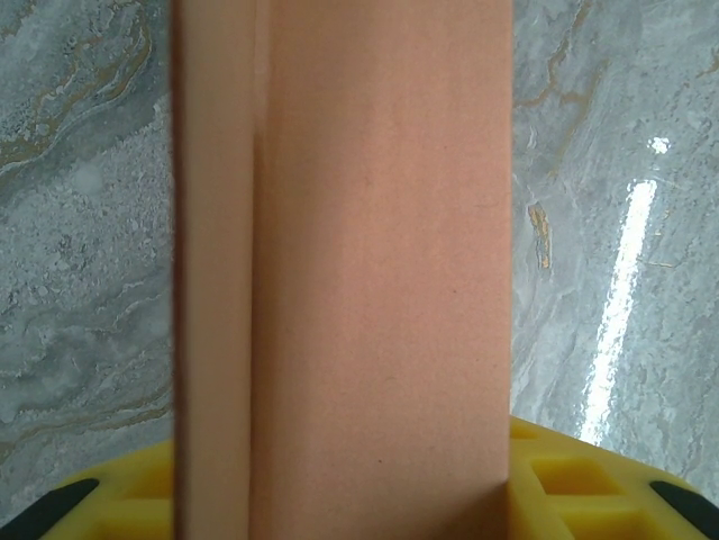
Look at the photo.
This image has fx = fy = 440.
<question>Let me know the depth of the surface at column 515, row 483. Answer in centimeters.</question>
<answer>6.2</answer>
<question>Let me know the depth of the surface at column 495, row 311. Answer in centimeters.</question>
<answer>6.6</answer>
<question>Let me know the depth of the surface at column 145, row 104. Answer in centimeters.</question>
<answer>17.4</answer>
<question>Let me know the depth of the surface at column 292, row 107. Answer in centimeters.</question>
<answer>6.3</answer>
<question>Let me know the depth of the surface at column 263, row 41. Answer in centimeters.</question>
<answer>6.3</answer>
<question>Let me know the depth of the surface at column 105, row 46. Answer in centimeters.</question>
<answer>17.6</answer>
